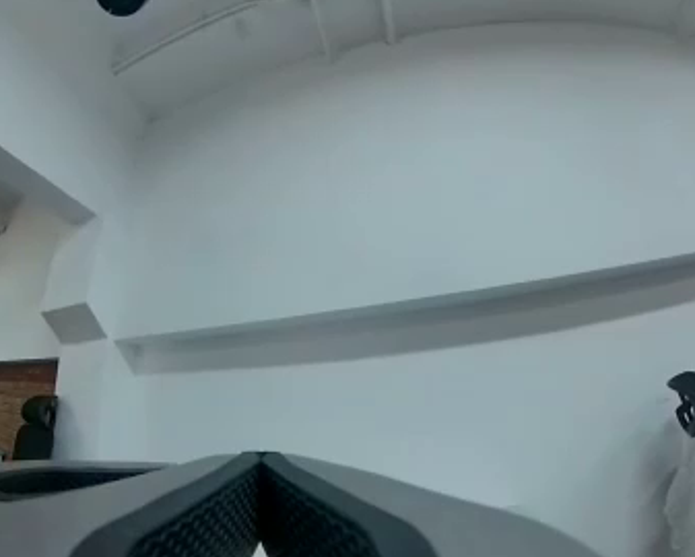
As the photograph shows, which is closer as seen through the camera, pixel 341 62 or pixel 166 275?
pixel 166 275

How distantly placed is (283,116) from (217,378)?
4.383 ft

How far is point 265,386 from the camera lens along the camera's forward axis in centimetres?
117.0

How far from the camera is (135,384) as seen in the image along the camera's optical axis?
4.051 ft

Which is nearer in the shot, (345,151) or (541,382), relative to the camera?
(541,382)

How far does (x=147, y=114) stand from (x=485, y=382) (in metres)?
2.46

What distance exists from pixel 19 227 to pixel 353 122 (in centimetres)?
283.8

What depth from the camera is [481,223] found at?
3.734ft

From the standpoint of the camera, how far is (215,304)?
1.17 metres

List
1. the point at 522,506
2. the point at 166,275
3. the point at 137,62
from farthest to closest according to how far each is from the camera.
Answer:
the point at 137,62 > the point at 166,275 > the point at 522,506

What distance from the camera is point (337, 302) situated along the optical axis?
1.10 metres

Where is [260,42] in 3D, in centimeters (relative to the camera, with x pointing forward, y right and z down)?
(154.4, -43.3, -138.3)

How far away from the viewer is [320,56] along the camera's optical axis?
5.515ft

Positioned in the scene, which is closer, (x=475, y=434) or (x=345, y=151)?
(x=475, y=434)

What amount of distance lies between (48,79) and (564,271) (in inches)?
93.89

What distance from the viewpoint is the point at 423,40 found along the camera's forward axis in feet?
5.28

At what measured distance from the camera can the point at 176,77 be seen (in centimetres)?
158.5

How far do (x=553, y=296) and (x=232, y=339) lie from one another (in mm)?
1313

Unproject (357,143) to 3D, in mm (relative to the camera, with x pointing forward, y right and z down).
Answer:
(1363, 60, -599)

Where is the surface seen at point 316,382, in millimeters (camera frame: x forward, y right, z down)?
(1152, -110, 398)

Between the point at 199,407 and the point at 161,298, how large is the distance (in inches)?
20.39

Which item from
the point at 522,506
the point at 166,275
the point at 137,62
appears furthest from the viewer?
the point at 137,62

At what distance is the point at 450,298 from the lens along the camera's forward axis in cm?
109.8
